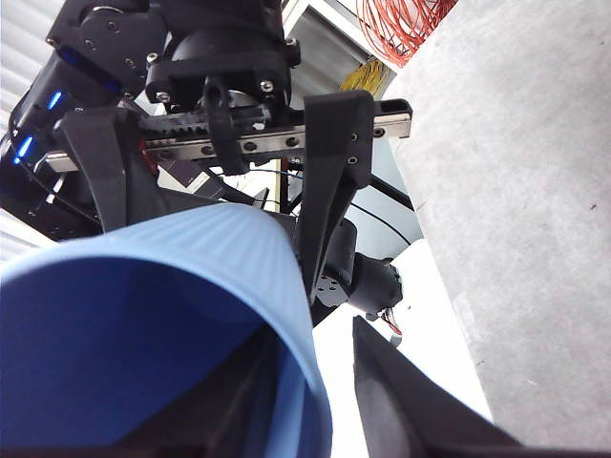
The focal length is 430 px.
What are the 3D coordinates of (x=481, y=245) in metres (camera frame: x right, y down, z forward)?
(0.168, 0.018, 0.434)

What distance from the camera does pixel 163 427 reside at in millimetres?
72

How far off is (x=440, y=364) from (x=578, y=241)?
16.3cm

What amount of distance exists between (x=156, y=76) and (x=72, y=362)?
0.118 m

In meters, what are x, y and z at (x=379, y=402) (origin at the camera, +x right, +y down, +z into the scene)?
(0.014, 0.036, 0.090)

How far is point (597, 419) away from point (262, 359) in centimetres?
28.6

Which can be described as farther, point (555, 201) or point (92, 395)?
point (555, 201)

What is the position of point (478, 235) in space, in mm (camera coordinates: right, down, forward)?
(168, 8, 442)

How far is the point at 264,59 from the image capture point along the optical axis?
176 mm

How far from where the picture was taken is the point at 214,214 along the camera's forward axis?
0.126 meters

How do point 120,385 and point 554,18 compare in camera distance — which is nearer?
point 120,385

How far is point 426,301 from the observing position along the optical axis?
0.467m

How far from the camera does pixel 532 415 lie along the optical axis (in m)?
0.320

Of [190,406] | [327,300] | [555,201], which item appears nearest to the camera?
[190,406]

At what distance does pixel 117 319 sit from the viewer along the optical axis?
135 mm

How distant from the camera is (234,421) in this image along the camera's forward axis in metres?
0.077

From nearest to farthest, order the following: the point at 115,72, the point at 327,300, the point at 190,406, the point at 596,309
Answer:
1. the point at 190,406
2. the point at 115,72
3. the point at 596,309
4. the point at 327,300

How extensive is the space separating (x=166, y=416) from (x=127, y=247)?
0.030m

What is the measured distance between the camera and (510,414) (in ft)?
1.099

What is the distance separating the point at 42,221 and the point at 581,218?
42.4 cm

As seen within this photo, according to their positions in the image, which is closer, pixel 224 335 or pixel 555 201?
pixel 224 335

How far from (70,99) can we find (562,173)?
0.390 m

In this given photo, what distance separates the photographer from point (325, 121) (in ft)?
0.541
